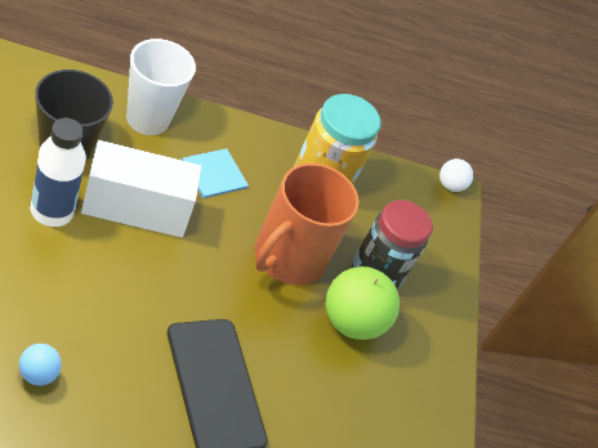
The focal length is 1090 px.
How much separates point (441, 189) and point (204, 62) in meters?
1.223

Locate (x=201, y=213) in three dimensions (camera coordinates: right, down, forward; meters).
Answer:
(-0.109, -0.012, 1.225)

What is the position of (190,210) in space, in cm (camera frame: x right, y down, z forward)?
(-11.6, -1.5, 115.8)

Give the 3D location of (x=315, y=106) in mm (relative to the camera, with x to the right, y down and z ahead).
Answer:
(36, -266, 2489)

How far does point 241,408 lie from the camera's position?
3.527 ft

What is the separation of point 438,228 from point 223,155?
27.0 centimetres

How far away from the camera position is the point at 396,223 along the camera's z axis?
1.160 meters

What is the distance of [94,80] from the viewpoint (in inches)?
47.08

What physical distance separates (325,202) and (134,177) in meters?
0.213

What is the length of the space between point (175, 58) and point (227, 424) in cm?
43.7

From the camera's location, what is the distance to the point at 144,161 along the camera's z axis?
1.159 meters

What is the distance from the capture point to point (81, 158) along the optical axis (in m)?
1.095

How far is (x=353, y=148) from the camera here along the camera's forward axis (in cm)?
121.7

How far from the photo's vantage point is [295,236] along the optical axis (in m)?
1.140

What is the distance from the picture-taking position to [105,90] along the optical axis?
1.192 metres

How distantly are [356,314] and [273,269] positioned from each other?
11.3 centimetres

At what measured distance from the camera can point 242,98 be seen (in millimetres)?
2437
